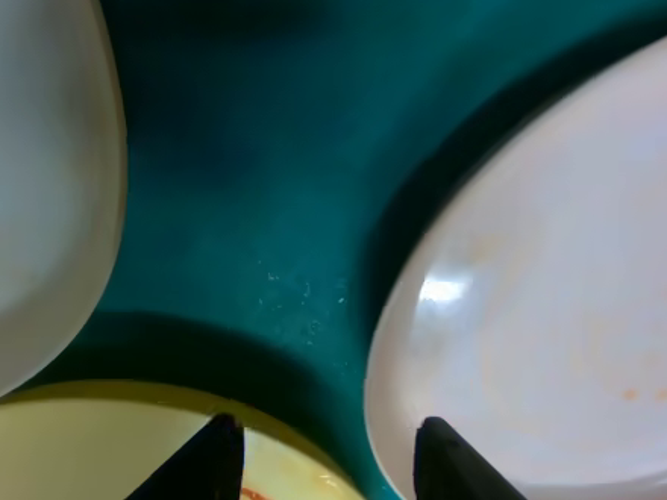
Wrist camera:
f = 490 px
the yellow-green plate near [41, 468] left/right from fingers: Left: 94 mm
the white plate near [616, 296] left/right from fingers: Right: 85 mm
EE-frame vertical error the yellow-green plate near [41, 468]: Down: 59 mm
